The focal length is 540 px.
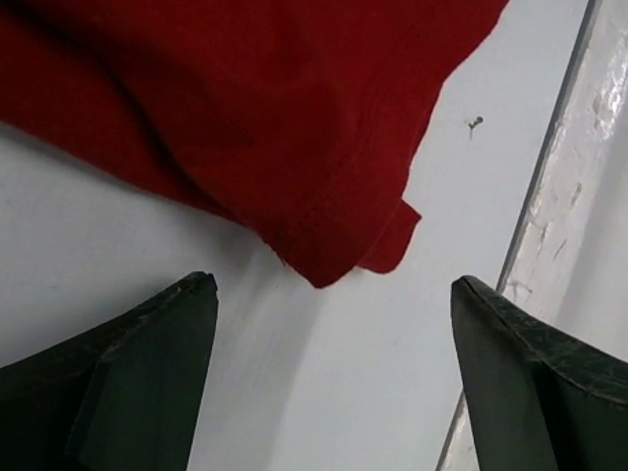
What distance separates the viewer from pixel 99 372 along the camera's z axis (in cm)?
8.5

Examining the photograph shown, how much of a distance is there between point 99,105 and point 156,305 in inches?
1.83

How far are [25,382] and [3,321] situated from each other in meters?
0.057

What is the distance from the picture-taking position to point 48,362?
89 millimetres

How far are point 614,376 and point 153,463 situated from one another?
83 mm

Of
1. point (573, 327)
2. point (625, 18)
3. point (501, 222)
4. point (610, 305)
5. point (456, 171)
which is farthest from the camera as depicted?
point (610, 305)

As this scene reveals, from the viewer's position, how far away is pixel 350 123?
157 mm

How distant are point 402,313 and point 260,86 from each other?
13.4 centimetres

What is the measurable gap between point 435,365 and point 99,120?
0.653 ft

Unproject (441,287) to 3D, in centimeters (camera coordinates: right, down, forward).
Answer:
(6.1, 2.5, 25.4)

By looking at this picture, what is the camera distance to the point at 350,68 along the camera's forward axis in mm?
167

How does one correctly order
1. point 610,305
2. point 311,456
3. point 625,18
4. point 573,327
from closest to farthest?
point 311,456, point 625,18, point 573,327, point 610,305

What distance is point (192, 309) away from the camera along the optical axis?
12.8 centimetres

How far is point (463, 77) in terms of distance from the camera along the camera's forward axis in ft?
0.762

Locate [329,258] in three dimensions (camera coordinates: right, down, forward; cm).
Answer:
(0.5, 0.6, 15.2)

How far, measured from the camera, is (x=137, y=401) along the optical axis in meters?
0.098

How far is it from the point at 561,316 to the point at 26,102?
36.2 centimetres

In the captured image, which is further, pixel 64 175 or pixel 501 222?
pixel 501 222

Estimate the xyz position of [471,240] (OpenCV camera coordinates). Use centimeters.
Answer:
(7.9, 0.2, 26.4)

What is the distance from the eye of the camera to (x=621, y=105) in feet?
1.193

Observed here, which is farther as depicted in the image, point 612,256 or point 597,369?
point 612,256

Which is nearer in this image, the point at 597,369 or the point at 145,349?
the point at 597,369

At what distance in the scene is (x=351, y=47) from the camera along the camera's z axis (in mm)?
166
